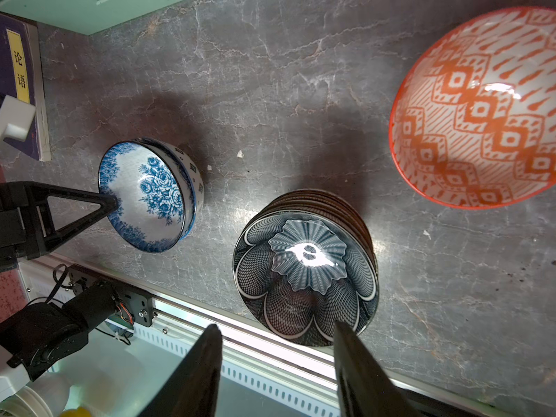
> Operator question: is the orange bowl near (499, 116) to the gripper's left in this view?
no
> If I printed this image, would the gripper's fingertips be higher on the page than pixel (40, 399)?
yes
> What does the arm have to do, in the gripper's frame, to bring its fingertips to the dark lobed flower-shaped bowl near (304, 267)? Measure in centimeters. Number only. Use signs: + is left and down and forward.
[-3, 7, 12]
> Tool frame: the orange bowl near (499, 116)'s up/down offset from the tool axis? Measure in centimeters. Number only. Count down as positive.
-6
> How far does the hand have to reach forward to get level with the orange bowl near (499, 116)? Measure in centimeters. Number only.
14
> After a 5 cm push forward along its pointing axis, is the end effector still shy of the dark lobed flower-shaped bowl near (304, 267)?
yes
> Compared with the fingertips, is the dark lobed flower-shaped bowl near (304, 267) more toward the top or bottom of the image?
top
